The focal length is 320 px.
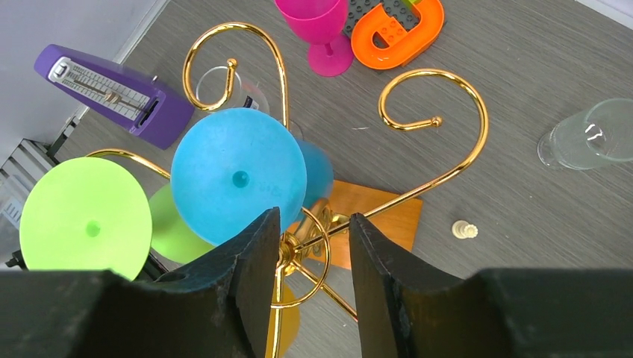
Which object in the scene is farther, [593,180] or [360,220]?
[593,180]

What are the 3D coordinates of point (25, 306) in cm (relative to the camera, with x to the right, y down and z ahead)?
(-2.9, 1.3, 3.2)

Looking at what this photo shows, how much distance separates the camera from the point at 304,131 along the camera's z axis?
1.684 ft

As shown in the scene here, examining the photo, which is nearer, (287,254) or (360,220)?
(360,220)

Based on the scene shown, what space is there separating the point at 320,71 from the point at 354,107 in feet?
0.269

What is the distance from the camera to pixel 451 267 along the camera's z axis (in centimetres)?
45.3

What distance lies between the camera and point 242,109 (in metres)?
0.170

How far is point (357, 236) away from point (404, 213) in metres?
0.359

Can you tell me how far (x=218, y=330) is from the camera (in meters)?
0.060

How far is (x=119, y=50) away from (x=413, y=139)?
0.595 m

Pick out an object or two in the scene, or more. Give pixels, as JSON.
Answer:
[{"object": "green glass", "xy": [106, 210]}, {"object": "rack", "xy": [428, 186]}]

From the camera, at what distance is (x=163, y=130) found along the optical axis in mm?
523

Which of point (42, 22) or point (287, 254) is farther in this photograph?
point (42, 22)

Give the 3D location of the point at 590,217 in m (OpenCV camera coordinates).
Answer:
(0.364, 0.050, 0.428)

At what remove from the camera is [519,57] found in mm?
465

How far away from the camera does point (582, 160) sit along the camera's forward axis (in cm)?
36.2

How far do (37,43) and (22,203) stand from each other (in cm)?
29.0

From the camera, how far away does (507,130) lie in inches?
18.01
